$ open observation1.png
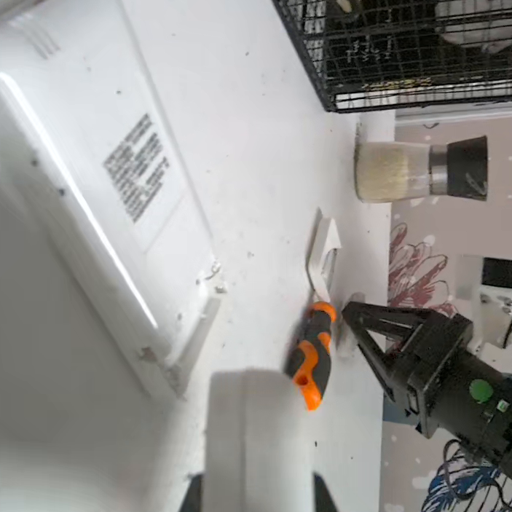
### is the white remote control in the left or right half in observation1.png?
Left.

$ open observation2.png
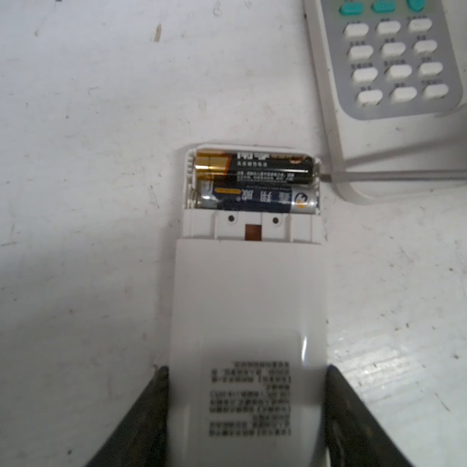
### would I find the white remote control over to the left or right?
Right.

